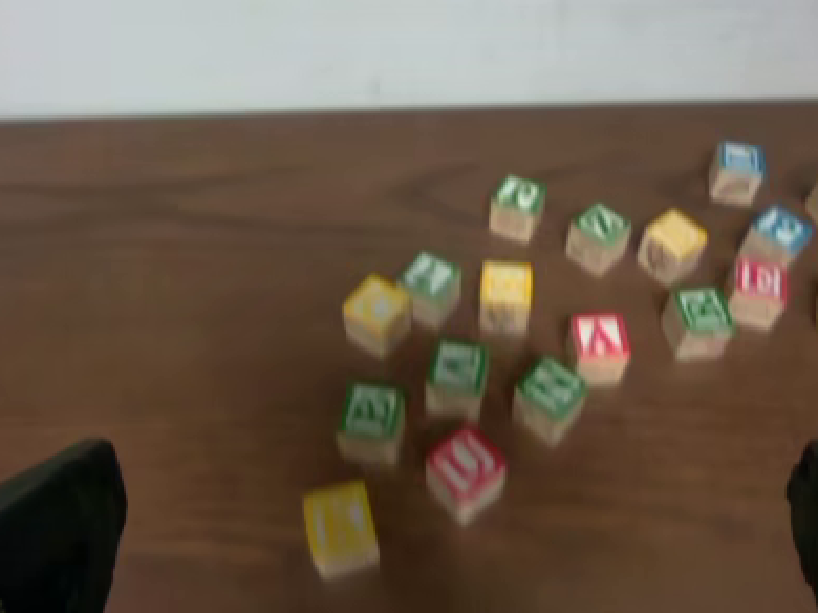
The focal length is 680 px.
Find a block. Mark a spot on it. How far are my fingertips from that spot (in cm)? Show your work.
Where the fingertips would meet: at (445, 479), depth ≈ 9.5 cm
Block: at (336, 511), depth ≈ 32.2 cm
Forward = object depth − fingertip depth = 32.2 − 9.5 = 22.7 cm
Right of the fingertips ≈ -5.4 cm
Down from the fingertips ≈ 9.6 cm
Distance = √(forward² + right² + down²) = √(22.7² + (-5.4)² + 9.6²) = 25.2 cm
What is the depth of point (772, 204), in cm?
49.9
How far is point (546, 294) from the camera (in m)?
0.44
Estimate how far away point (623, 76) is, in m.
0.56
